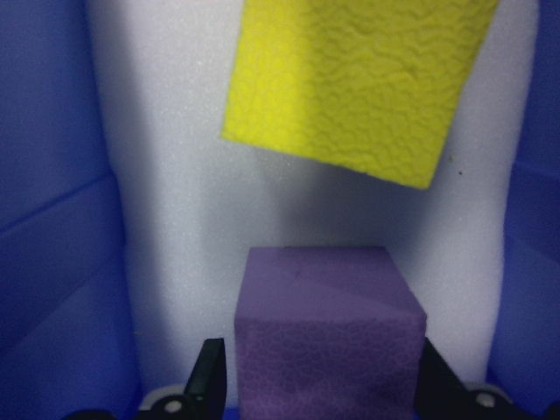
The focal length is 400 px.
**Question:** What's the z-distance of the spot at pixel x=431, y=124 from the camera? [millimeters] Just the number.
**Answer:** 104

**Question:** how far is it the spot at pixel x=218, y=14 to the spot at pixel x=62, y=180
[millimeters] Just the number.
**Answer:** 83

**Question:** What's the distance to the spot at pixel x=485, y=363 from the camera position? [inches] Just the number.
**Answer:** 7.8

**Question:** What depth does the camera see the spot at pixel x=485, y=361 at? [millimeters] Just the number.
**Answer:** 199

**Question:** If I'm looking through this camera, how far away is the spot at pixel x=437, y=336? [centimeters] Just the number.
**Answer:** 19.3

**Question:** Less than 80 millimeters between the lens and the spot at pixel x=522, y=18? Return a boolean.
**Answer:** False

